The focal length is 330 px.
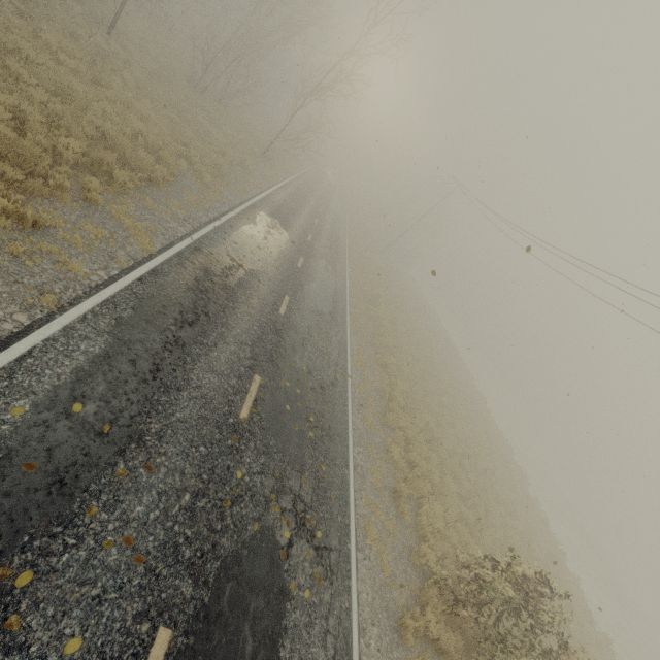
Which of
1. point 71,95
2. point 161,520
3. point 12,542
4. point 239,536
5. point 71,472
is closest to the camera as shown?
point 12,542

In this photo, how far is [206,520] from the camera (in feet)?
17.0

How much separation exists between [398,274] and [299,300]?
33.1m

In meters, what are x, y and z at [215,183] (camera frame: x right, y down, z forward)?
(-5.20, -6.65, 14.93)

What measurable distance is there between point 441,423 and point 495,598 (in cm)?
1009

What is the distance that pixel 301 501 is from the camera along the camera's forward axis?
22.7ft

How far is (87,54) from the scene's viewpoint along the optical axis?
40.6ft

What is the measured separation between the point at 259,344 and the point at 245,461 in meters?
3.53

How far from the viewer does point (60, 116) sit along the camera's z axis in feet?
29.8

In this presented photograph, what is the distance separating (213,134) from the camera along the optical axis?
19250 millimetres

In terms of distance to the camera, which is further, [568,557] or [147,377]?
[568,557]

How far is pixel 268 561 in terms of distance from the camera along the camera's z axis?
5535 millimetres

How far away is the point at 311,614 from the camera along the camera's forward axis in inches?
220

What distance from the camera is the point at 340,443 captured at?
9.42 m

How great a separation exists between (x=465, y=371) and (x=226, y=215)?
2953 cm

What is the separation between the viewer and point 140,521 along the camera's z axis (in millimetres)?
4504

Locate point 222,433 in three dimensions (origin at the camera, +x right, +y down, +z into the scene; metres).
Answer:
(-2.09, 2.01, 6.41)

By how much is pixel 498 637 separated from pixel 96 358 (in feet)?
35.2

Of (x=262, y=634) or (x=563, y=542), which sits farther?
(x=563, y=542)

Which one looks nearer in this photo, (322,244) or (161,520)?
(161,520)

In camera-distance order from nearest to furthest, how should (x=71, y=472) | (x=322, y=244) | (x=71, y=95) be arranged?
(x=71, y=472), (x=71, y=95), (x=322, y=244)

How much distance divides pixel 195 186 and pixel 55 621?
13442 mm

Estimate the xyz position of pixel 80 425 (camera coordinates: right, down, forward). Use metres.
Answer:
(-3.56, 1.36, 4.72)
